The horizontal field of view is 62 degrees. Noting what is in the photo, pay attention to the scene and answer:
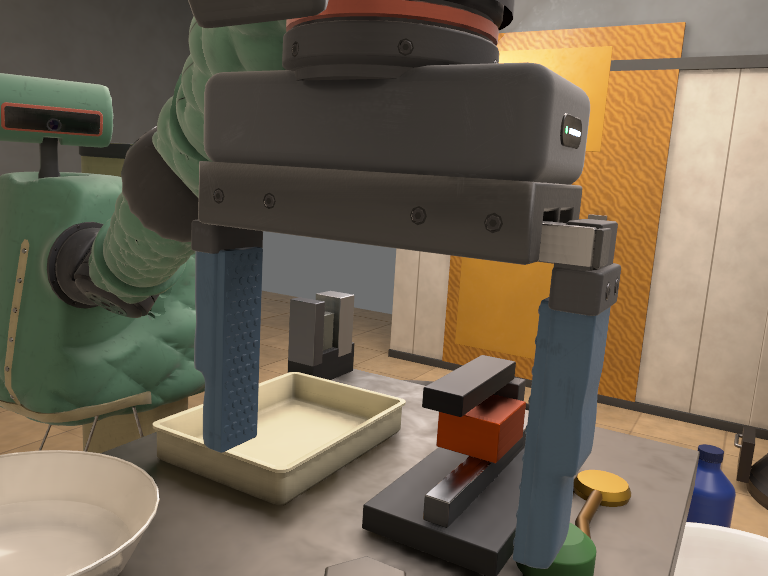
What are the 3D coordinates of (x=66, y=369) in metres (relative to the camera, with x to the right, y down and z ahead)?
(-0.562, 0.144, 1.130)

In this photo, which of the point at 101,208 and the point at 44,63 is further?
the point at 44,63

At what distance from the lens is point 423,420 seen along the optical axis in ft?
3.472

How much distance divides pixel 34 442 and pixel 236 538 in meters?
2.435

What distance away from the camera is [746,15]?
3080mm

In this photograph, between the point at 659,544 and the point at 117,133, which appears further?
the point at 117,133

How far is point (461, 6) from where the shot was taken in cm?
16.6

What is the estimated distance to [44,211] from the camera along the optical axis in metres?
1.136

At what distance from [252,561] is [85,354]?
67.3 centimetres

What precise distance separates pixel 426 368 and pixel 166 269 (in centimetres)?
333.8

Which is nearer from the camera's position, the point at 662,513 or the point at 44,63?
the point at 662,513

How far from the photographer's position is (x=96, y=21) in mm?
4360

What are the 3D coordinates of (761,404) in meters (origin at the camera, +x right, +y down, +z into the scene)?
(1.919, 0.592, 3.242)

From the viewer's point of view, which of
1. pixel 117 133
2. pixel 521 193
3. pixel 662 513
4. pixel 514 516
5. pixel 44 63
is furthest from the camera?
pixel 117 133

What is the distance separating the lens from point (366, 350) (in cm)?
443.8

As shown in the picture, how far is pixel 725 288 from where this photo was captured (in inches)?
128.46

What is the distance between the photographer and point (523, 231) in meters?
0.152

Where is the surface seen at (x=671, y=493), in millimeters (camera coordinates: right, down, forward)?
(385, 275, 854)

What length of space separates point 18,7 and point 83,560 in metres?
4.298

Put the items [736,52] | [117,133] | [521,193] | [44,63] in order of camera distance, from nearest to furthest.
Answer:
[521,193] → [736,52] → [44,63] → [117,133]

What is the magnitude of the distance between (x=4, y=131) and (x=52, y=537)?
2.465 feet

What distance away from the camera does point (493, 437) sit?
75.7 centimetres

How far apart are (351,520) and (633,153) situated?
3.140 m
